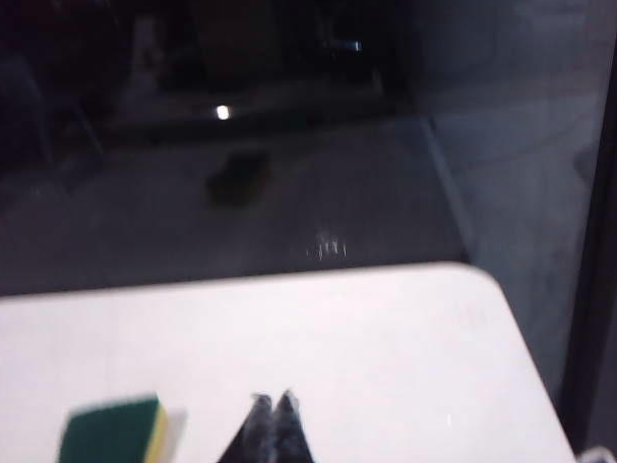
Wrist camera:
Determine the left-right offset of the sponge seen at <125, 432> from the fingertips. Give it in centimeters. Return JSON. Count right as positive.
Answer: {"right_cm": -13.3}
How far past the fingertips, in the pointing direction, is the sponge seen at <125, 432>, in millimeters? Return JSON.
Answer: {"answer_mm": 137}
